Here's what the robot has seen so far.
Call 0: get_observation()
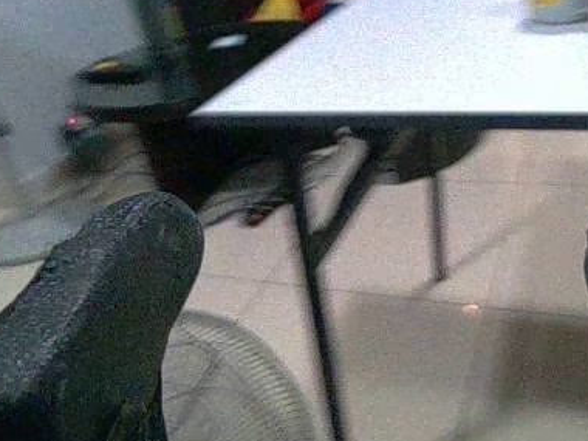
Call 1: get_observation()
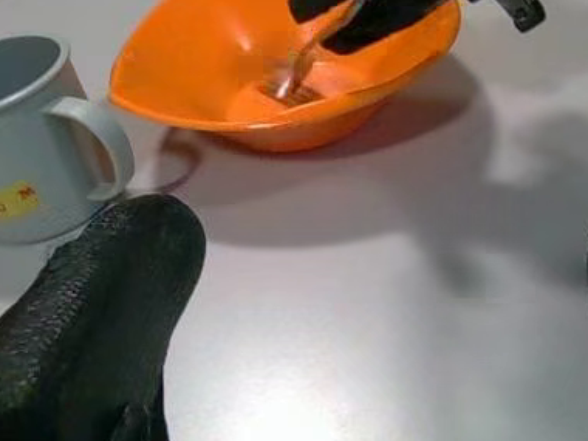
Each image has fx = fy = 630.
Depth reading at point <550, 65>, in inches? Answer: Estimated at 14.0 in.
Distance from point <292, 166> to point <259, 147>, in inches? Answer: I get 0.8 in.
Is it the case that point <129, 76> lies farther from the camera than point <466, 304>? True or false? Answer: true
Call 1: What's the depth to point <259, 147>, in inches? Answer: About 13.1 in from the camera.
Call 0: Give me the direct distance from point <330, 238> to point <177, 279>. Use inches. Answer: roughly 27.3 in
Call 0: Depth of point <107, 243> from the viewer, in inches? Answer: Its depth is about 2.9 in.
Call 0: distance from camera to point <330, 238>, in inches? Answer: 30.7 in.
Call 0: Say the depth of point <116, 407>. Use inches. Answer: It's roughly 2.7 in from the lens.
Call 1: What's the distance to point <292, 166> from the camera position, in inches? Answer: The camera is 13.1 in from point <292, 166>.
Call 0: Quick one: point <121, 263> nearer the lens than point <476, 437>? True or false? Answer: true
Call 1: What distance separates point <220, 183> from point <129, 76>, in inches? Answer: Straight line: 2.9 in.
